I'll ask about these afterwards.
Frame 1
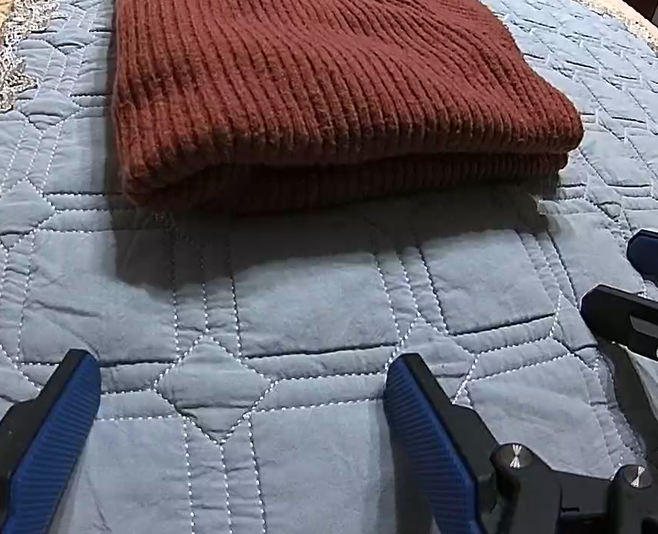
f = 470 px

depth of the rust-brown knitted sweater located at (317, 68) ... 13.2 cm.
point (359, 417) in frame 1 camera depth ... 12.0 cm.
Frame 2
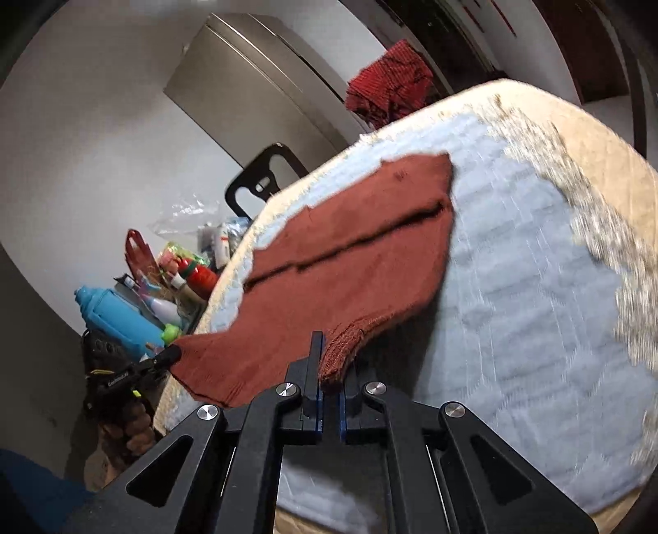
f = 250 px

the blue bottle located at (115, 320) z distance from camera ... 58.0 cm.
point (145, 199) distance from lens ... 93.7 cm.
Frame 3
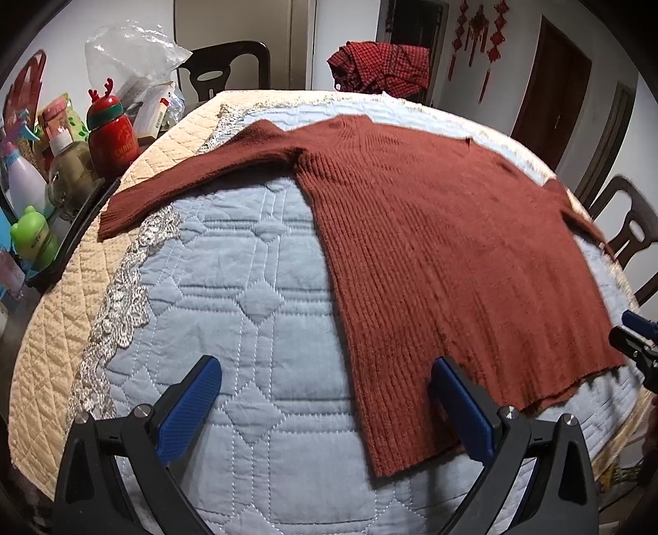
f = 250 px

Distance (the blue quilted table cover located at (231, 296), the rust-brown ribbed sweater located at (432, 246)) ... 13.5 cm.
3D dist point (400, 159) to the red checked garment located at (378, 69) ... 102.8 cm.
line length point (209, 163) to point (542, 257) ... 33.0 cm.
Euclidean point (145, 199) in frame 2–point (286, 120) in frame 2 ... 81.7 cm.
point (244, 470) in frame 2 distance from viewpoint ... 4.4 cm.
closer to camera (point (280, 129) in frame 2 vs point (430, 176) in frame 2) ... Point (430, 176) in frame 2.
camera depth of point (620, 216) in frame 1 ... 19.4 cm.
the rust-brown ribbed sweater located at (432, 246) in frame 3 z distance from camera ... 16.2 cm.
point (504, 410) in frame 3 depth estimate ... 6.4 cm.
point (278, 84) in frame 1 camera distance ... 12.7 cm.
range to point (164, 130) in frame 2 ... 103.7 cm.
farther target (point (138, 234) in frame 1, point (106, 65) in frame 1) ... Point (106, 65) in frame 1.
